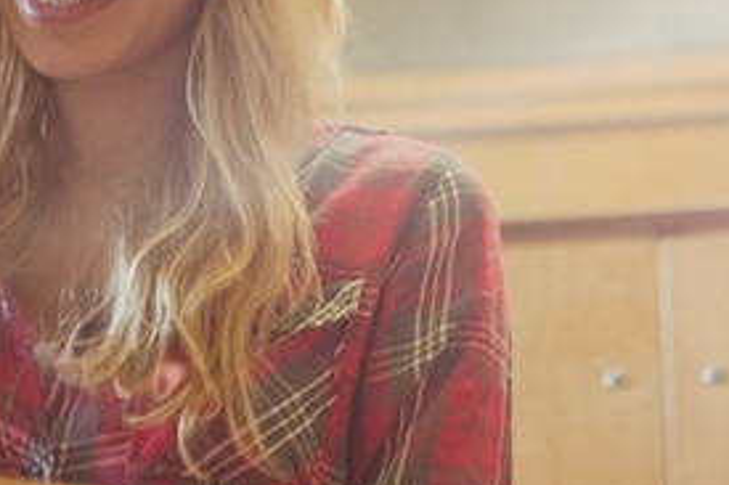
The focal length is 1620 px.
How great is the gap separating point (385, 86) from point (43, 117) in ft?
2.44

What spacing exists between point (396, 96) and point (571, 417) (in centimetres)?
55

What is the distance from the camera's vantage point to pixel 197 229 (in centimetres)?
88

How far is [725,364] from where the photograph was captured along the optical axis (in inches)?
48.1

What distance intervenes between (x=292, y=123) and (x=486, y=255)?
0.18 m

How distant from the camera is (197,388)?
812 millimetres

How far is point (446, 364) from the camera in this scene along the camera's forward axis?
2.55ft

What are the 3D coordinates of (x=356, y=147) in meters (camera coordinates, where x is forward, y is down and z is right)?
(0.92, -0.05, 0.00)

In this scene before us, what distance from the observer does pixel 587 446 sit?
1.25m

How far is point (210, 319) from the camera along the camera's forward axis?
0.84 meters

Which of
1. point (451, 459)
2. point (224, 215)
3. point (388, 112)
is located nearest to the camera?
point (451, 459)

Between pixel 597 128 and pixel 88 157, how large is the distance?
73cm

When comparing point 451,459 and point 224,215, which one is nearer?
point 451,459

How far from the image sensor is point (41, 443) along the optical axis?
0.84 m

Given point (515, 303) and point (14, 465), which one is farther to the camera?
point (515, 303)

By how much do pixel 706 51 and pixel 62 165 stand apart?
823mm

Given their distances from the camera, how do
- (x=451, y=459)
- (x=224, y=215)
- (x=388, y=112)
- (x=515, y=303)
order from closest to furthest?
(x=451, y=459), (x=224, y=215), (x=515, y=303), (x=388, y=112)

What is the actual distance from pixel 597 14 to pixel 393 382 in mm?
970

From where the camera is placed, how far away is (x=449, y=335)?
0.79 meters

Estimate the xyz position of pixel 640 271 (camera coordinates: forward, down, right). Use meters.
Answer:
(1.26, 0.02, 0.22)

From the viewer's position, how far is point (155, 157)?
0.96 meters

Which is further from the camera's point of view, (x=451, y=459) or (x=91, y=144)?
(x=91, y=144)

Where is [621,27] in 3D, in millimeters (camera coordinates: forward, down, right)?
(1668, -223, 267)
